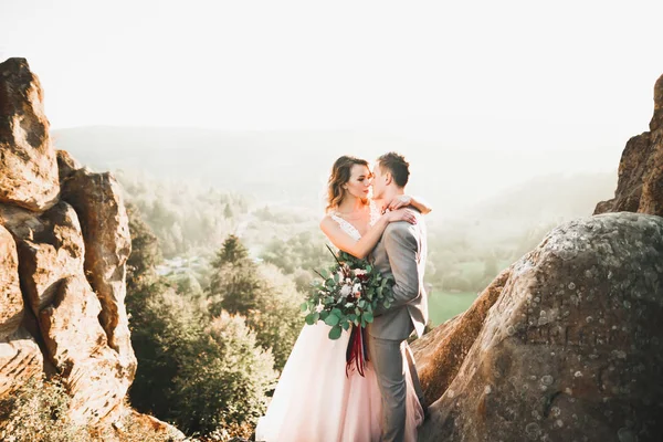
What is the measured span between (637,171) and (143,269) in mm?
29650

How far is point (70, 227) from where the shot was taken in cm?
1040

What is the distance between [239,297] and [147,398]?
38.3 feet

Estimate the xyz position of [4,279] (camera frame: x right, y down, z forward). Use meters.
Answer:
(-7.07, 1.26, 8.59)

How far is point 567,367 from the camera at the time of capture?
11.7ft

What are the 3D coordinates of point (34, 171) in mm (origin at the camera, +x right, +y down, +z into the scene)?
(-7181, -1190, 9609)

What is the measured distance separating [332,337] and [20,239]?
8839 millimetres

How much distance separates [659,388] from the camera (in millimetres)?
3412

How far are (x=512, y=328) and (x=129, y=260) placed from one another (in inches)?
1160

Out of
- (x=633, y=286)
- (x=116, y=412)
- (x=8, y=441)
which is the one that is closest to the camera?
(x=633, y=286)

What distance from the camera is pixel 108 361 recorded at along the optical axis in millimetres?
11695

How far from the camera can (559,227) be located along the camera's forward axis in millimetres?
4059

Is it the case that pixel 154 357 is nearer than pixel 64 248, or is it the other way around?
pixel 64 248

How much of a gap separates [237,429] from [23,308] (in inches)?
479

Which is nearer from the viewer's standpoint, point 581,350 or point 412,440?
point 581,350

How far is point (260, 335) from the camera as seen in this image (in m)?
30.8

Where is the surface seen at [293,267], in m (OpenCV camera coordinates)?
(-7.16, 8.82, 74.56)

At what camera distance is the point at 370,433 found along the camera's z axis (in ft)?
15.2

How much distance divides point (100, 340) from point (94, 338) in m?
0.28

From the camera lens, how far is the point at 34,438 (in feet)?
30.2

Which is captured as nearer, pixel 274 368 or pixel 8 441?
pixel 8 441

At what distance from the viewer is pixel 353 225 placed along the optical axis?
4906 millimetres

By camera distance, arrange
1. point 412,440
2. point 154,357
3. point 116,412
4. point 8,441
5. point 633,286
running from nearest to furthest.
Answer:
point 633,286 → point 412,440 → point 8,441 → point 116,412 → point 154,357
